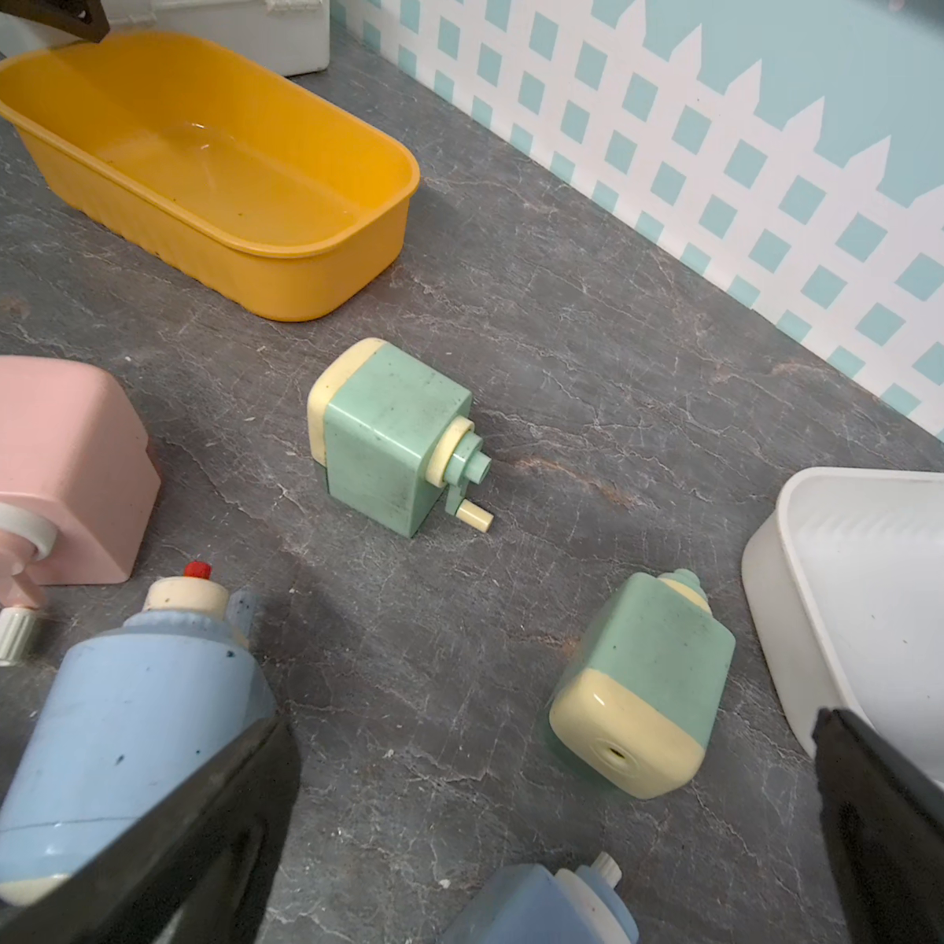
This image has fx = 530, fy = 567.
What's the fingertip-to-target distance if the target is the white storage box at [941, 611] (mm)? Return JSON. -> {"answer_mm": 390}
